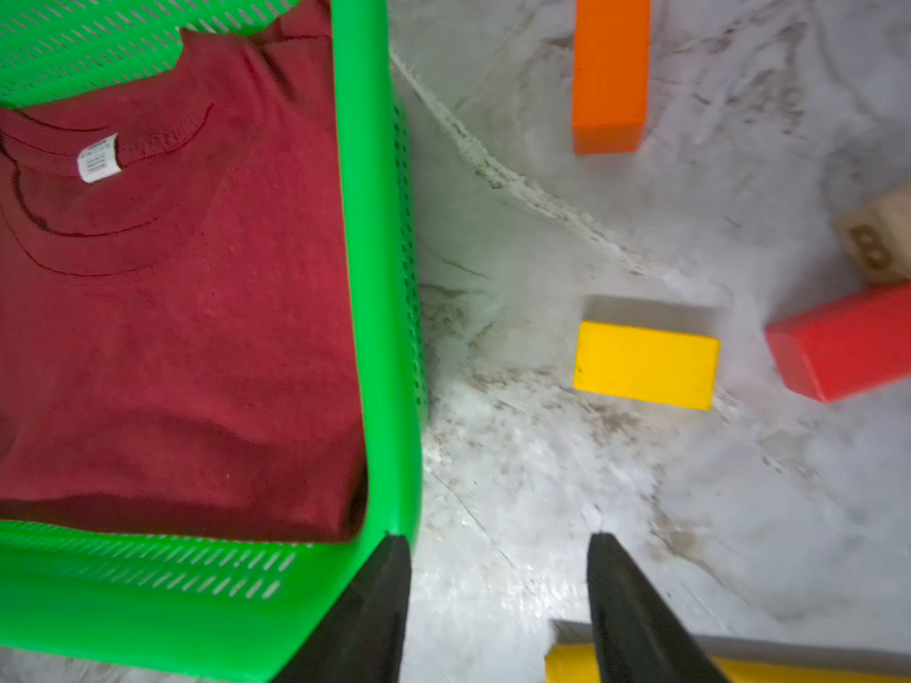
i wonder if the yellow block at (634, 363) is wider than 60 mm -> no
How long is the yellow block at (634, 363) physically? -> 58 mm
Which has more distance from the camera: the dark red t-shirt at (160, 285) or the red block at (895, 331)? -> the dark red t-shirt
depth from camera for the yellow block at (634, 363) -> 175 mm
